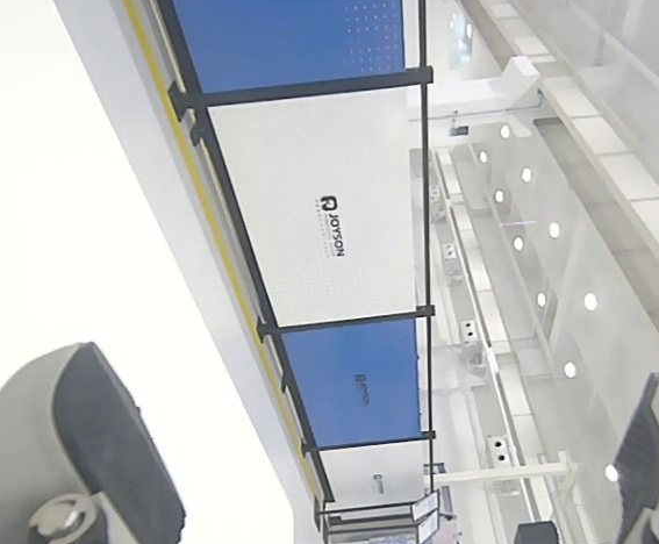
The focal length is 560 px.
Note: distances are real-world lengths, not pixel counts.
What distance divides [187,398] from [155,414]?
0.263 ft

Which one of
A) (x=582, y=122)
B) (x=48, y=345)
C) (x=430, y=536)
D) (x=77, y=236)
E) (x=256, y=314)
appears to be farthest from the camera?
(x=582, y=122)

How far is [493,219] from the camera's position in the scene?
792.9cm

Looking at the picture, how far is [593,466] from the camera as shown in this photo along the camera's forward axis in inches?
209.94

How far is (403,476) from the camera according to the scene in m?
3.717

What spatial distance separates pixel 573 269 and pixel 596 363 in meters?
1.195

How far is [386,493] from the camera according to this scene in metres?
3.865

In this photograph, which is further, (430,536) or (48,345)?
(430,536)

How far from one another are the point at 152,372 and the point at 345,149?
1.985 meters

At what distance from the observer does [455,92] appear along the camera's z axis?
22.557ft

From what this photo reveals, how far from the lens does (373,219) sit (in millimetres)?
2545

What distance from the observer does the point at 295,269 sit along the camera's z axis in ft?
9.033

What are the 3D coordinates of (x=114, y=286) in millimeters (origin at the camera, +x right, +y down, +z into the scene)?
(-174, 15, 449)

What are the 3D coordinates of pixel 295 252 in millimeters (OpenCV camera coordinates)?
(-160, -83, 2690)

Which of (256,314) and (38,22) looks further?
(256,314)

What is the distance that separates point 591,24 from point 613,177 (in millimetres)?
1856

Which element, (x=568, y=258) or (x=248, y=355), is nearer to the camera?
(x=248, y=355)

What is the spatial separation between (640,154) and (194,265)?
5124 millimetres

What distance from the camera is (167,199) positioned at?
7.312ft

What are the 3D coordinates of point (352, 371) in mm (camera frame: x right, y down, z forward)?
(147, 618, 3145)

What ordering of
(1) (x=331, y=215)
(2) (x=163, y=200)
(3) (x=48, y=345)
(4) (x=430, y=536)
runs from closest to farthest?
(3) (x=48, y=345) → (2) (x=163, y=200) → (1) (x=331, y=215) → (4) (x=430, y=536)

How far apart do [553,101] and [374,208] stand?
4911 millimetres

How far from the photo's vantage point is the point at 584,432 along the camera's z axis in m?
5.625
